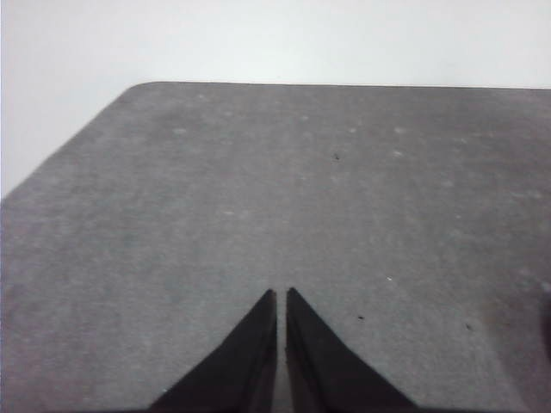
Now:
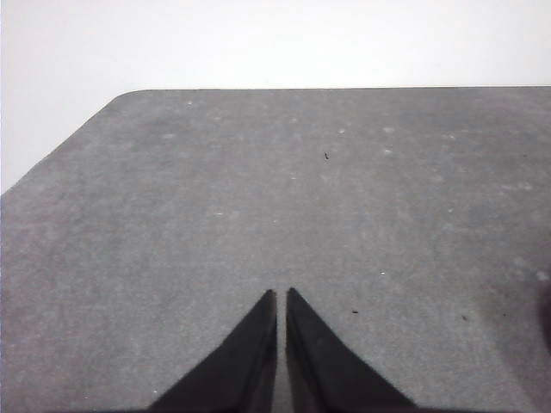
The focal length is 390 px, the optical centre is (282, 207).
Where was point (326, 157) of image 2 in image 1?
[336, 157]
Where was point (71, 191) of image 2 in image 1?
[83, 185]
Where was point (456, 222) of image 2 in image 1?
[464, 229]
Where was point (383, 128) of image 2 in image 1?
[394, 129]
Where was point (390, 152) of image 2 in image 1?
[400, 154]
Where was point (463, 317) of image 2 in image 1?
[467, 326]
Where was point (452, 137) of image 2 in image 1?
[463, 140]
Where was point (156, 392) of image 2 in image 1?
[165, 391]
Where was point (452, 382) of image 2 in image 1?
[454, 391]
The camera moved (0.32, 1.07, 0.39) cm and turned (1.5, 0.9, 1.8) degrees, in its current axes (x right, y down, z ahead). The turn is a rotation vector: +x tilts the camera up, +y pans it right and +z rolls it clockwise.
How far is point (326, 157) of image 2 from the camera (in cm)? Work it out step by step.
Same point in image 1: (336, 157)
Lens distortion: small
Corrected for the turn = (336, 157) rotated by (-1.5, -0.9, -1.8) degrees = (328, 166)
Shift in y = 166 - 157 = 9 px, too small to triangulate
Depth ≈ 48.0 cm
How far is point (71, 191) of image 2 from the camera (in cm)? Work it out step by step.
Same point in image 1: (83, 185)
Lens distortion: small
Corrected for the turn = (83, 185) rotated by (-1.5, -0.9, -1.8) degrees = (75, 201)
Shift in y = 201 - 191 = 10 px
Pixels from centre = 201 - 207 = -6 px
Depth = (focal length * move down - pixels from centre * move ahead) / shift = (390 * 1.07 - (-6) * 0.39) / 10 = (417.3 - (-2.34)) / 10 = 419.64 / 10 = 42.0 cm
